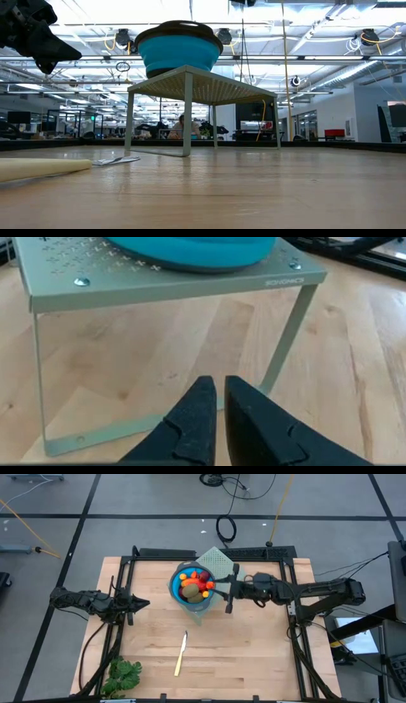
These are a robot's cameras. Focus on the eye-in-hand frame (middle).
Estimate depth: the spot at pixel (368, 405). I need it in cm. 41.1 centimeters
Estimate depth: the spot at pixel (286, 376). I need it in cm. 41.9 centimeters
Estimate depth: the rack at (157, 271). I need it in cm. 23.3 centimeters
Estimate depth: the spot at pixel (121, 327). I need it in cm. 42.1 centimeters
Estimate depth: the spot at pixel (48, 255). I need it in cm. 21.9 centimeters
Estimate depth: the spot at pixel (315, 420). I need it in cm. 37.5 centimeters
